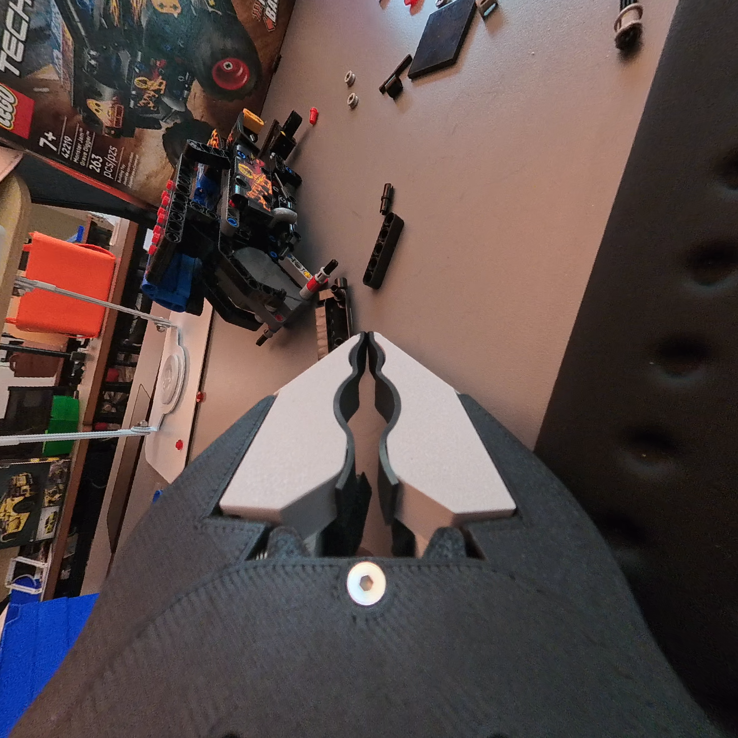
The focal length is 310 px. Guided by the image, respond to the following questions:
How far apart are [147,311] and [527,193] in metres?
2.387

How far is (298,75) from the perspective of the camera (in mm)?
286

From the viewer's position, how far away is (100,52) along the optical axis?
25.2 cm

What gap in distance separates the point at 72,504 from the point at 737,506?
6.816 feet

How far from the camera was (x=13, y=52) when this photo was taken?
0.227 meters

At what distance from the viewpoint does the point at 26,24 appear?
226 mm

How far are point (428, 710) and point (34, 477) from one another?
213.2cm

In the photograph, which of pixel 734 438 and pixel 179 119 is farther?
pixel 179 119

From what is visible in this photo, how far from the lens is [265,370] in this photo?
0.242 m

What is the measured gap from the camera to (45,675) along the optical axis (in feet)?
1.018

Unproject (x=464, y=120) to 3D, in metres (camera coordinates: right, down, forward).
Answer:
(0.046, -0.118, 0.148)

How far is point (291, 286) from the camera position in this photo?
200 mm

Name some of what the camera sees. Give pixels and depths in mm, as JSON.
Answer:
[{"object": "red pin", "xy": [314, 115], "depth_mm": 245}, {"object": "black connector", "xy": [395, 82], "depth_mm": 178}, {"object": "loose black beam", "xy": [383, 250], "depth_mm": 161}, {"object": "black flat panel", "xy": [441, 38], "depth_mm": 162}, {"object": "black pin", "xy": [386, 197], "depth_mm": 169}, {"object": "grey table", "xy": [479, 200], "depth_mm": 136}]

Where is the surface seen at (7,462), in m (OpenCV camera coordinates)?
(-1.597, 0.413, 1.367)

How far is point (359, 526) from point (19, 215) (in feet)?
1.201

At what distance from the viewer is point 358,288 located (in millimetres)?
181

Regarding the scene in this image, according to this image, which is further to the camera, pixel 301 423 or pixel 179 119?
pixel 179 119
